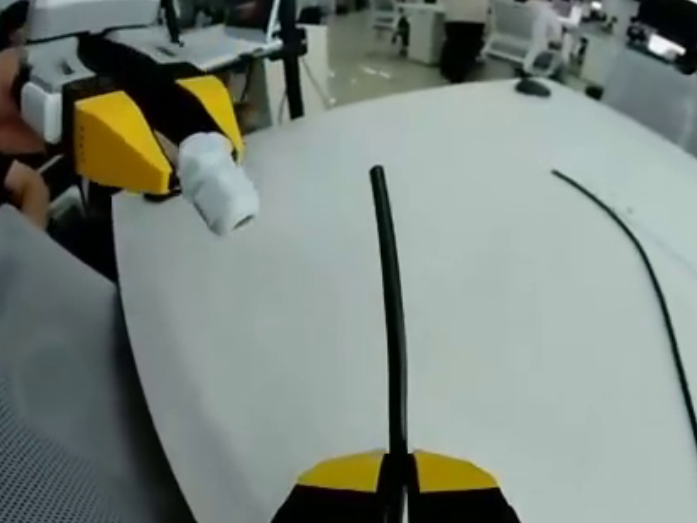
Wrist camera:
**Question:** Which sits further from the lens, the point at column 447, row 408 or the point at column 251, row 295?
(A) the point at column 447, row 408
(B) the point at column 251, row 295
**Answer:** B

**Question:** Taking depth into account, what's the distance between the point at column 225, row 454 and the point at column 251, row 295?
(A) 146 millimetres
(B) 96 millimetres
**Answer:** A

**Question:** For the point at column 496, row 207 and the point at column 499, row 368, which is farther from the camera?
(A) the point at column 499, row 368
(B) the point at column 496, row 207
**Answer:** B

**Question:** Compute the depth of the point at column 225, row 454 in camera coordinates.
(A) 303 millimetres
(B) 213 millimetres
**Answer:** B

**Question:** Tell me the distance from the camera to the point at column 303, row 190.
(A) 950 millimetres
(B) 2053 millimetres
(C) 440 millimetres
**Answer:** C

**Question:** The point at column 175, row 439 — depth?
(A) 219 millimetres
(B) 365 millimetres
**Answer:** A

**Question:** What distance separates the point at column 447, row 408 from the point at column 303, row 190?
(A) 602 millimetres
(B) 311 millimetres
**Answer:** B

